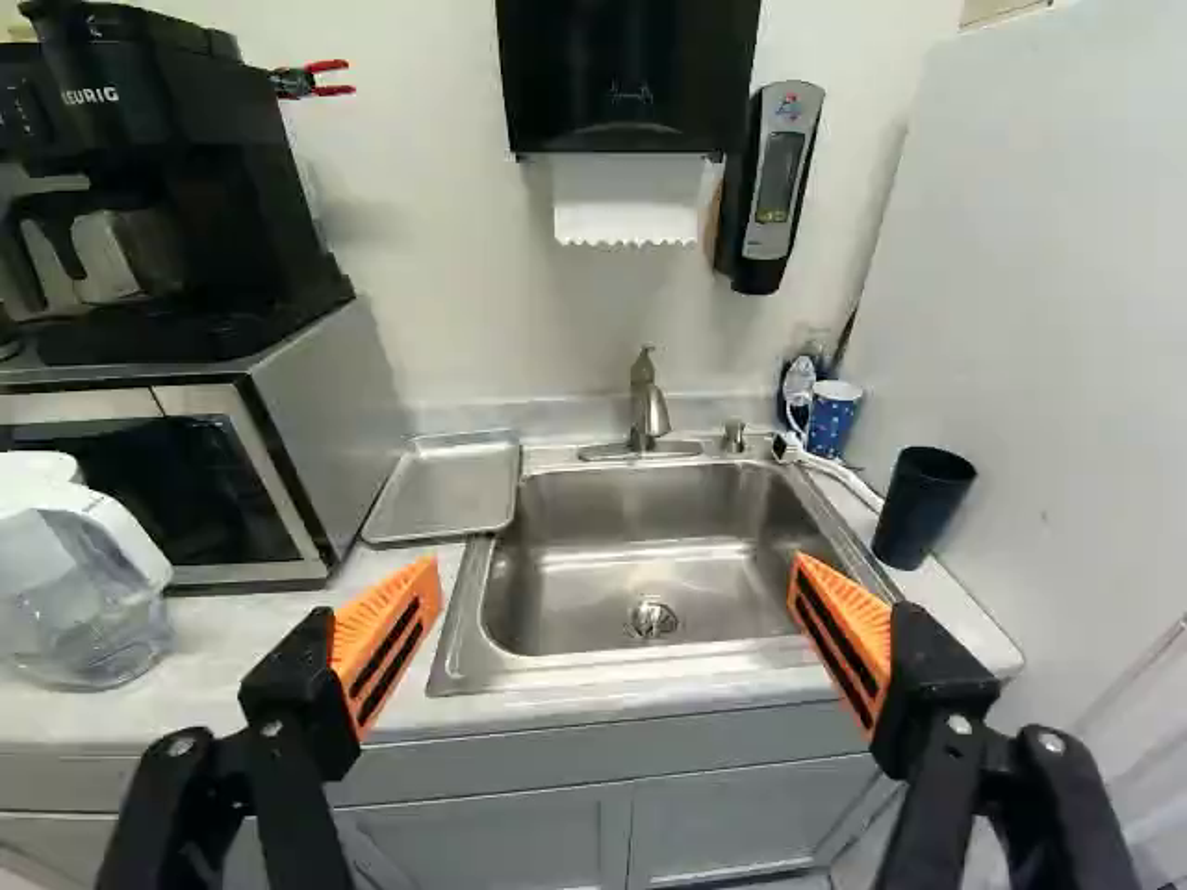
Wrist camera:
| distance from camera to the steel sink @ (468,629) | 581 mm. |
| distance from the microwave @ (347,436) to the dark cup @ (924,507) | 835 mm. |
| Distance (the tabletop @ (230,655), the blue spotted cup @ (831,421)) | 994 mm. |
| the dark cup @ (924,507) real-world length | 182 mm. |
